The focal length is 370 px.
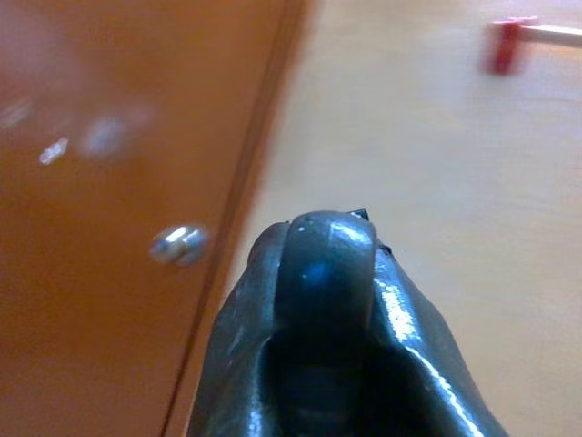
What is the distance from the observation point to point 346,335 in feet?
0.191

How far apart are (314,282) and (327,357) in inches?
0.48

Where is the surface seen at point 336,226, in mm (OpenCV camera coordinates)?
(8, 2, 64)

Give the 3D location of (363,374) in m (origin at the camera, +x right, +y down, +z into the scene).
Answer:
(0.012, 0.027, 0.061)

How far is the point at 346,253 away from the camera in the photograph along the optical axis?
61mm

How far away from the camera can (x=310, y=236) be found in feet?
0.207

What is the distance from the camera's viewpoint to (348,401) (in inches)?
2.39

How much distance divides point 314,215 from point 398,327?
24 millimetres

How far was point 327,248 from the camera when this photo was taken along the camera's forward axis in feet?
0.200

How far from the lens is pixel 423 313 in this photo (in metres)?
0.066

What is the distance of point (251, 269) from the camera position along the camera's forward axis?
0.244 feet

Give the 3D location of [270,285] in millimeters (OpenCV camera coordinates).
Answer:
(-4, 13, 67)

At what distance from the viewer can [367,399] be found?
0.201ft

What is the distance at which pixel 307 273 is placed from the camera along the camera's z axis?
0.058 metres
